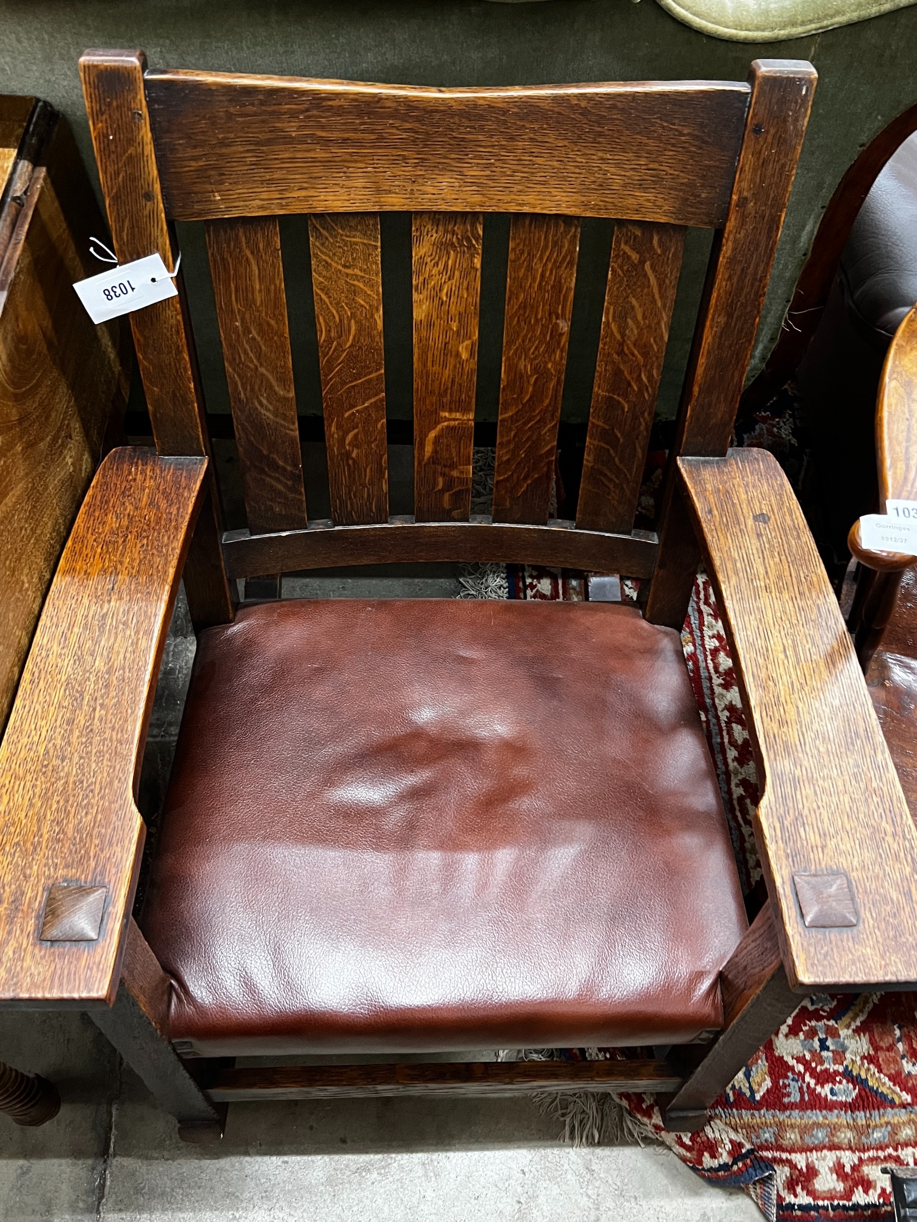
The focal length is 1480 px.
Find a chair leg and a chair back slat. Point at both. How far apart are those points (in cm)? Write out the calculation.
Chair leg: pixel (742, 1022), depth ≈ 128.7 cm
Chair back slat: pixel (258, 368), depth ≈ 137.2 cm
Gap across the image ≈ 72.5 cm
Depth gap = 137.2 − 128.7 = 8.5 cm
Straight-line distance = √(gap across the image² + depth gap²) = √(72.5² + 8.5²) = 73.0 cm
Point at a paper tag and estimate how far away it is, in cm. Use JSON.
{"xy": [126, 289], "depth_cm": 127.4}
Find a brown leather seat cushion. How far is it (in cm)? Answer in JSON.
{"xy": [442, 835], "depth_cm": 137.7}
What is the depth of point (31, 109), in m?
1.471
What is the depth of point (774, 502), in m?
1.384
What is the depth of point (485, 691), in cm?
147.2
